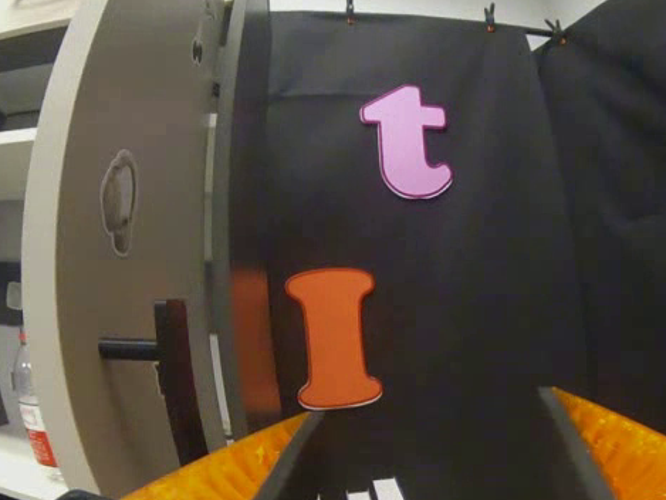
how far away is the surface at (605,83) from the camera in this shot
Roughly is fine. Answer in a sentence.

The depth is 85 centimetres.

From where this photo was taken, how far away is the surface at (510,370)? Roughly is fine. Tell me briefly.

Somewhere near 89 centimetres.

Which is nearest the camera out of the surface at (169,37) and the surface at (382,27)? Tell me briefly.

The surface at (169,37), by the look of it.

Is the surface at (64,220) more in the foreground than the surface at (560,60)? Write 1 for yes and 0 for no.

1

